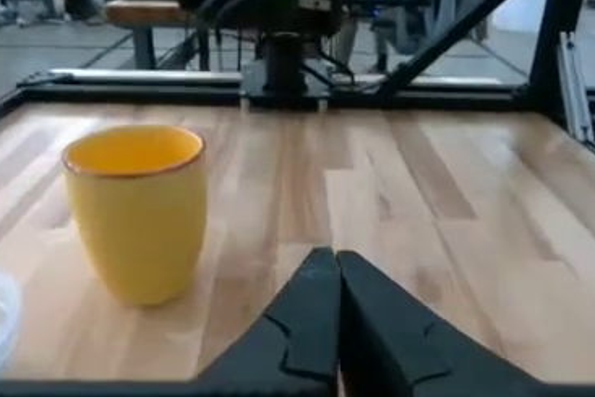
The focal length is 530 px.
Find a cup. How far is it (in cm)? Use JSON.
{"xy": [138, 208], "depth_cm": 30.2}
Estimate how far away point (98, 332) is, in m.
0.32
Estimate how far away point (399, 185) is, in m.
0.52
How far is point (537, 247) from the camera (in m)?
0.42
